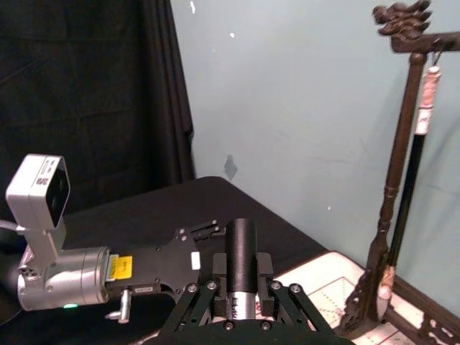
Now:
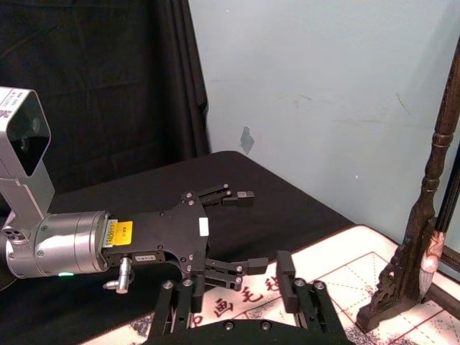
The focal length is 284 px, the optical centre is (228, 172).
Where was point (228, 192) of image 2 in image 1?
[217, 228]
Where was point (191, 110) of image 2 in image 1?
[177, 136]
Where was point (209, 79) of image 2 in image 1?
[195, 108]
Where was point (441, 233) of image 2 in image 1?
[392, 267]
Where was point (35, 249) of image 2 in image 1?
[45, 284]
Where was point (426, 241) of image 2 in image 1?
[381, 273]
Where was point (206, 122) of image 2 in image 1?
[191, 146]
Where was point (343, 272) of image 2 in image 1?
[317, 295]
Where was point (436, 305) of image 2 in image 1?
[393, 326]
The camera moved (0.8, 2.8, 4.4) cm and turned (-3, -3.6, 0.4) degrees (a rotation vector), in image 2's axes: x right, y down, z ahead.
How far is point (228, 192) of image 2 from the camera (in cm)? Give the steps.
Same point in image 1: (217, 228)
Lens distortion: small
With the camera's turn undone = (217, 228) rotated by (3, 3.6, -0.4) degrees = (235, 213)
Parallax in y = 213 - 192 = 21 px
Pixels from centre = 213 - 172 = 41 px
Depth = (focal length * move down - pixels from centre * move ahead) / parallax = (284 * 2.8 - 41 * 4.4) / 21 = (795.2 - 180.4) / 21 = 614.8 / 21 = 29.3 cm
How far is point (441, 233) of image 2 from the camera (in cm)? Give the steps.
Same point in image 1: (392, 267)
Lens distortion: small
With the camera's turn undone = (392, 267) rotated by (3, 3.6, -0.4) degrees = (414, 253)
Parallax in x = 414 - 441 = -27 px
Pixels from centre = 414 - 228 = 186 px
Depth = (focal length * move right - pixels from centre * move ahead) / parallax = (284 * 0.8 - 186 * 4.4) / (-27) = (227.2 - 818.4) / (-27) = -591.2 / (-27) = 21.9 cm
